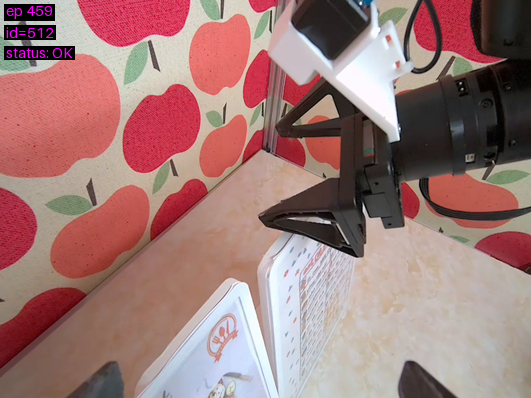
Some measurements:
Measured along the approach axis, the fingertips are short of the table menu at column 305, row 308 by 17.0 cm.
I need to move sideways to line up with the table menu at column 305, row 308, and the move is 4.7 cm to the right.
